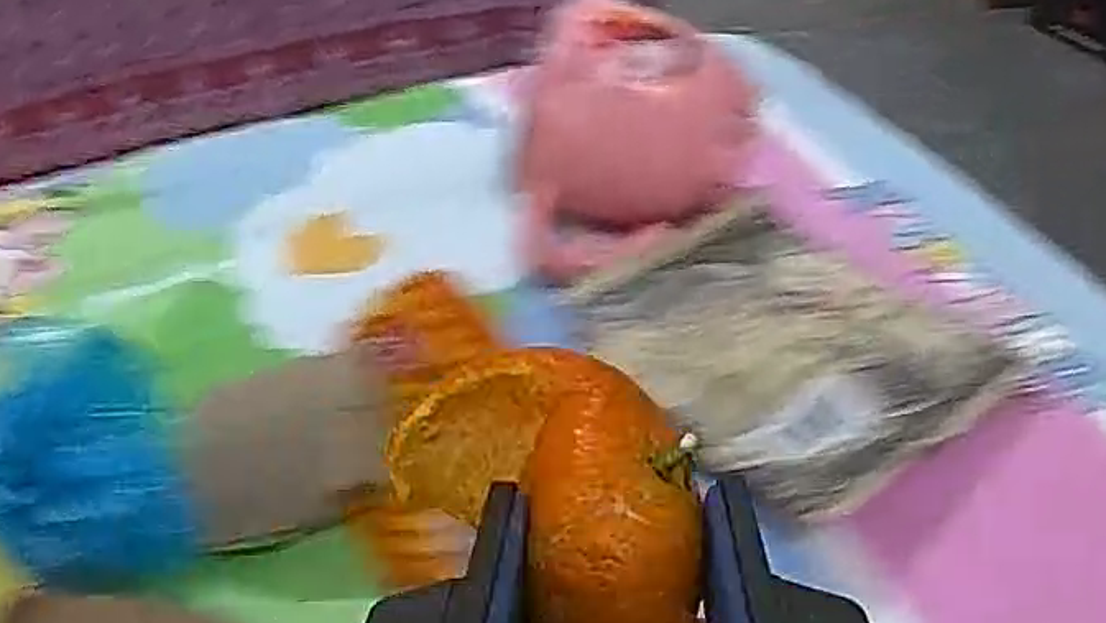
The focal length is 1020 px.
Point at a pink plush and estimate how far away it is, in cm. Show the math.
Position in the image: (630, 124)
Endpoints: (514, 160), (734, 63)
Size in the image = √((734 − 514)² + (160 − 63)²) = 240 px
True size ≈ 8.1 cm
Distance from the camera = focal length × true size ÷ size in the image = 1020 × 8.1 ÷ 240 = 34.4 cm
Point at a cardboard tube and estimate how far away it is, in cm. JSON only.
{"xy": [291, 451], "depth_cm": 23.8}
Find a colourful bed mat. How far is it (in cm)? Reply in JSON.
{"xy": [1026, 599], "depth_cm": 23.1}
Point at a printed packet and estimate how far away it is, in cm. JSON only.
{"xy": [812, 369], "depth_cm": 28.1}
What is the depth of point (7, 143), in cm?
93.5
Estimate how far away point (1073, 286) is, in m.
0.340
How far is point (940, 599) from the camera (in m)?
0.233
